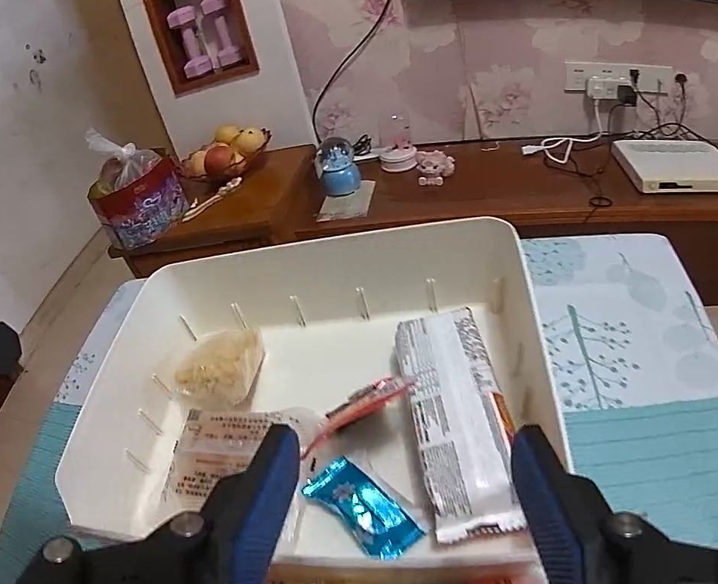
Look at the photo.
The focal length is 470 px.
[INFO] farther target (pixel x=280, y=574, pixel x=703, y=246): Pixel x=703, y=246.
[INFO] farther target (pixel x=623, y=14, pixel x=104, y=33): Pixel x=104, y=33.
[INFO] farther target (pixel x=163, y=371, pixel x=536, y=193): Pixel x=536, y=193.
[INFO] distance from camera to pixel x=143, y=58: 1.120 meters.
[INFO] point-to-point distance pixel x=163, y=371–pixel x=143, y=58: 1.145 meters.
